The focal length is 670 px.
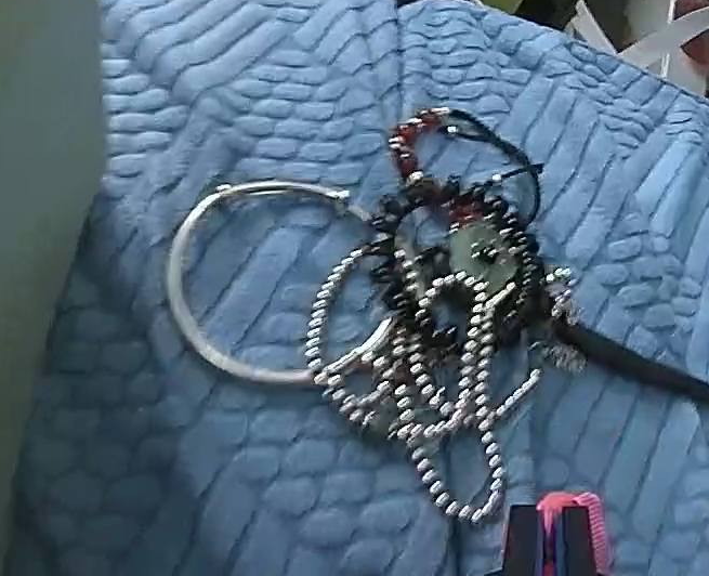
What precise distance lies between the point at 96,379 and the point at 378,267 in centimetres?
8.3

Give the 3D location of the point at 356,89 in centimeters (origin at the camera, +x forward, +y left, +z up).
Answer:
(22.4, 0.2, 6.8)

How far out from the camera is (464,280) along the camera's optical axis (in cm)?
18.5

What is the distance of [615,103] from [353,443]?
0.687 feet

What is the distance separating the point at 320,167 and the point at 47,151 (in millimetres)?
99

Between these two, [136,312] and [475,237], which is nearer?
[136,312]

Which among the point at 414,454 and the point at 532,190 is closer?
the point at 414,454

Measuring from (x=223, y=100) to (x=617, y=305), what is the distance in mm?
152

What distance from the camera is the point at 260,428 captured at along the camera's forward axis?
0.541ft

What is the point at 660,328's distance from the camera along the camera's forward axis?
0.690 ft

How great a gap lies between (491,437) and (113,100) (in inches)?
6.38

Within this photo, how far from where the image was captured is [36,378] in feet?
0.508

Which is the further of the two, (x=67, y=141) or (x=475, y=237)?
(x=475, y=237)

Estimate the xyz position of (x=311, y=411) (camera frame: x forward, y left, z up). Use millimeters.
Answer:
(170, 12, -31)

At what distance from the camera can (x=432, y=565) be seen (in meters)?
0.155

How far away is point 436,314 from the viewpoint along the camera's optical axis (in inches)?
7.24

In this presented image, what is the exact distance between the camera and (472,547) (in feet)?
0.520

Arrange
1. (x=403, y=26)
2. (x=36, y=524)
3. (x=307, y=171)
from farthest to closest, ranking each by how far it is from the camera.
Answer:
1. (x=403, y=26)
2. (x=307, y=171)
3. (x=36, y=524)

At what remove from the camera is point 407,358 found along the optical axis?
17.9 centimetres

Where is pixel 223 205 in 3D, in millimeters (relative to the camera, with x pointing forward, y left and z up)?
(195, 40, 25)

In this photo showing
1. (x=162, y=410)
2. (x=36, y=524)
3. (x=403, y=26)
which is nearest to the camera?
(x=36, y=524)

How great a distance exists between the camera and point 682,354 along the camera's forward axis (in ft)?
0.696

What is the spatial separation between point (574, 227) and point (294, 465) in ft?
0.437
